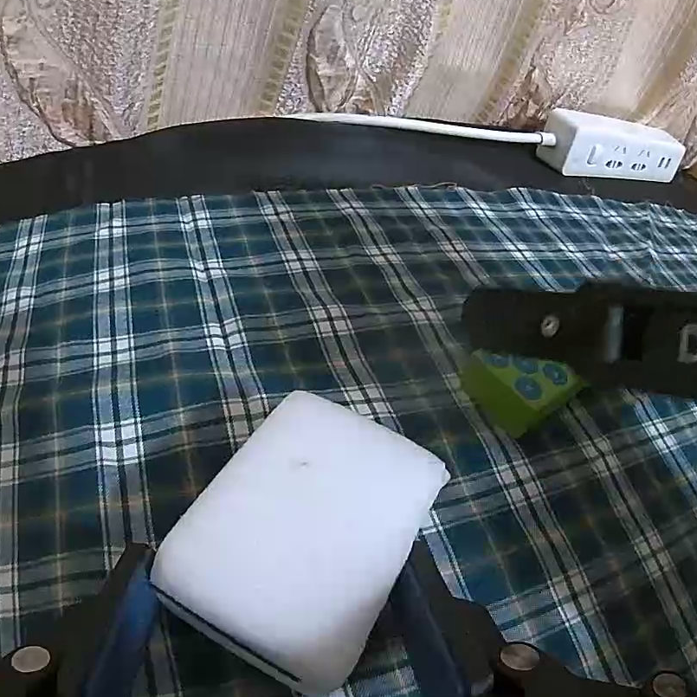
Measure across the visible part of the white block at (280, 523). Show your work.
Actual size ≈ 4.4 cm
Endpoints: (209, 484), (391, 586)
Size in pixels = sqrt((391 - 209)^2 + (586 - 484)^2) = 209 px
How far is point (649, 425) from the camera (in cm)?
17.1
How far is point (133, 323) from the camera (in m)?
0.18
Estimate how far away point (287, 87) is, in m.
0.28
